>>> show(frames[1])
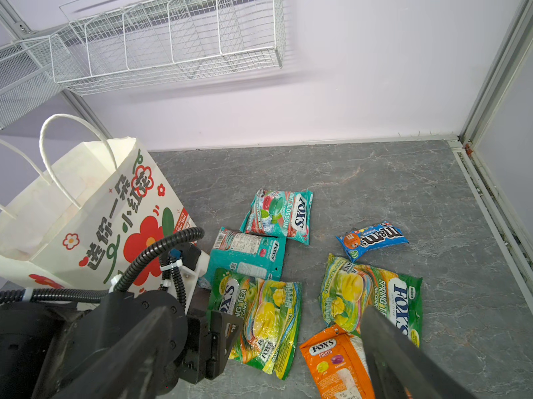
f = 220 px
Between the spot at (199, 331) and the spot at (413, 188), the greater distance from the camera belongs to the spot at (413, 188).
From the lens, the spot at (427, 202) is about 483 mm away.
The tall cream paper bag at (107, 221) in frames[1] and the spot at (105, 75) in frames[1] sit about 372 mm from each other.
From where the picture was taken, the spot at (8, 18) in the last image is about 589 mm away.
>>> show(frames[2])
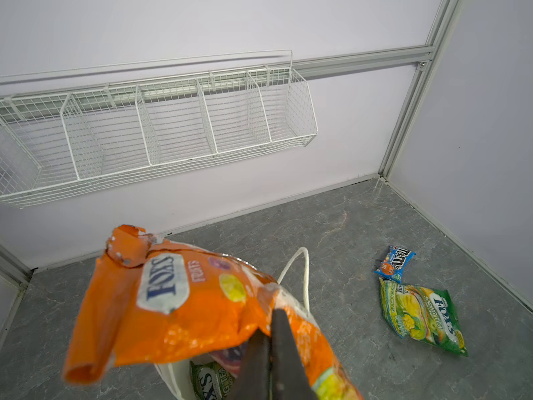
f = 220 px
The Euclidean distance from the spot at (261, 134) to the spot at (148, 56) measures 299 mm.
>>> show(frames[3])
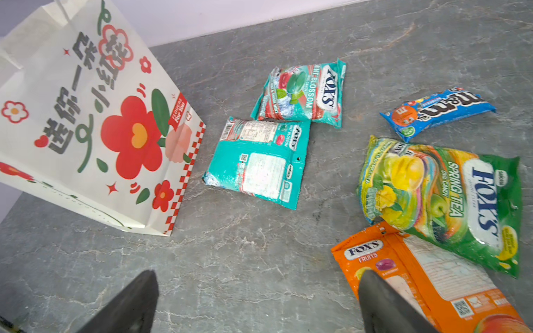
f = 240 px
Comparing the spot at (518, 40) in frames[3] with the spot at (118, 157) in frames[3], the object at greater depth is the spot at (518, 40) in frames[3].
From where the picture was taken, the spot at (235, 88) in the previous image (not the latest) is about 514 mm away.
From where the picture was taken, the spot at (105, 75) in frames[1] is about 490 mm away.
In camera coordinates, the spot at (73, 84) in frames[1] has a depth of 547 mm.
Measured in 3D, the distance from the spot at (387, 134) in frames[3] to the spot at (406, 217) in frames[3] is 138 mm.
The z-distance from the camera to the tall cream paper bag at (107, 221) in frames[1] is 307 mm.
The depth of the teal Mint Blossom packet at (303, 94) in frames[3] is 390 mm.
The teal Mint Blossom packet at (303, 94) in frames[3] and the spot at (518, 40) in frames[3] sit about 322 mm from each other.
